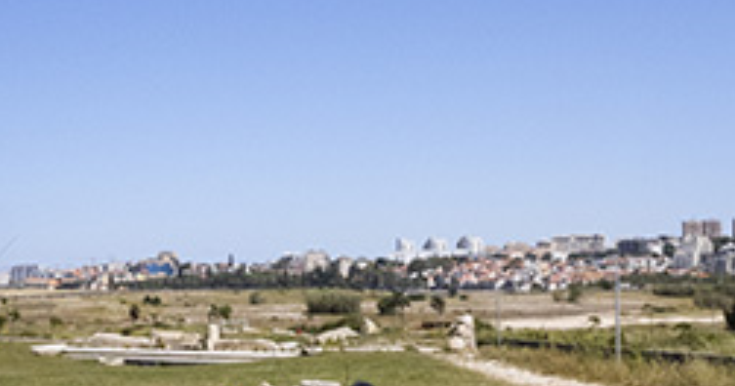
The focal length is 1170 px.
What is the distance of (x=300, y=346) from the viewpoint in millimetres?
36688

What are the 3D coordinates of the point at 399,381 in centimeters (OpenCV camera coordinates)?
(63, 383, 2393)

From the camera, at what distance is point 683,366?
21212mm

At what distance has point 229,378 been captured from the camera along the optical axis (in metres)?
25.0

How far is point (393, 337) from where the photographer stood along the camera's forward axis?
42.8 m

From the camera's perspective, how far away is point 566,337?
36.6 m

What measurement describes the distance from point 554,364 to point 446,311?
1654 inches

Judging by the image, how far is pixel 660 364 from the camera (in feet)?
73.2

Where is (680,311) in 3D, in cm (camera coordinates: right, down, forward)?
(1750, 666, 6744)

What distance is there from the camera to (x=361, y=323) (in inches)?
1922

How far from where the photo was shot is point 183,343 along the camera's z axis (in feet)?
124

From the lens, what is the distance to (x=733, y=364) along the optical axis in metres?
20.3

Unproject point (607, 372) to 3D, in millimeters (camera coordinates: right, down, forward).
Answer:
(4697, 3547, 23550)
